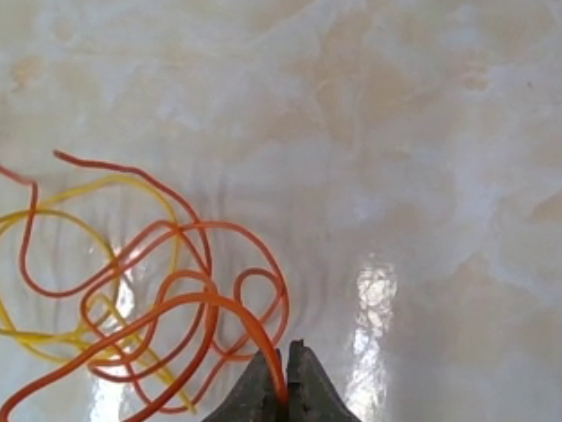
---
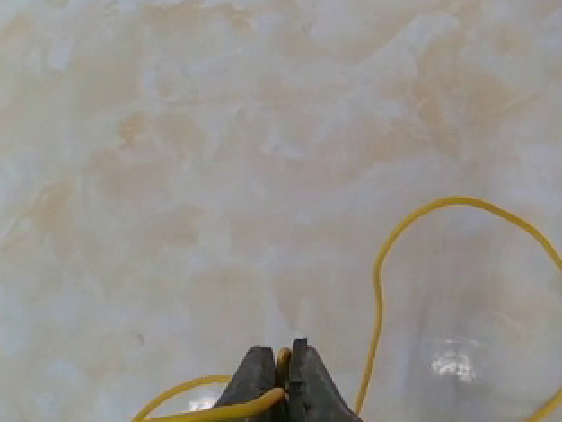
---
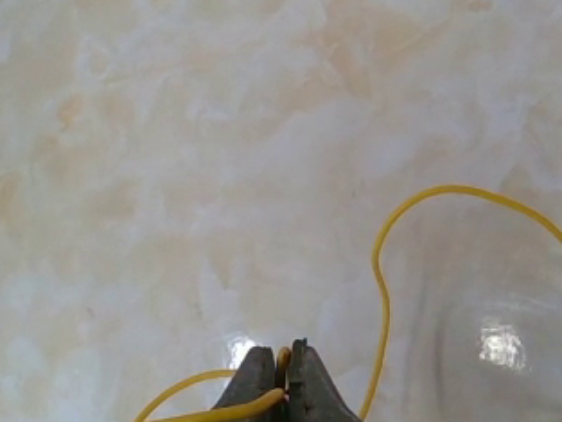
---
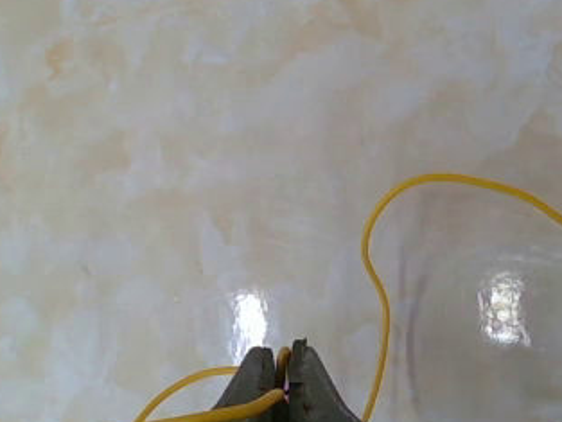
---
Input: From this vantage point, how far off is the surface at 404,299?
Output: 0.199 metres.
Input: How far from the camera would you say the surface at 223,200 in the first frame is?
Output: The depth is 0.242 metres.
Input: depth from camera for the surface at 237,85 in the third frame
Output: It's about 0.256 metres away.
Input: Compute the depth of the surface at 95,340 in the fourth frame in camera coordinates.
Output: That's 0.251 metres.
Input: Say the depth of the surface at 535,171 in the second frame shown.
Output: I'd say 0.219 metres.
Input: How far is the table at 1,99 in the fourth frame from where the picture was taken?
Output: 0.289 metres or so.
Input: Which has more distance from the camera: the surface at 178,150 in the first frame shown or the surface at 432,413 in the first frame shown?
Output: the surface at 178,150 in the first frame shown
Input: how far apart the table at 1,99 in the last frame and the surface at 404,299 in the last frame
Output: That's roughly 0.186 metres.
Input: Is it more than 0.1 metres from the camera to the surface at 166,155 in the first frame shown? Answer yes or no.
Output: yes
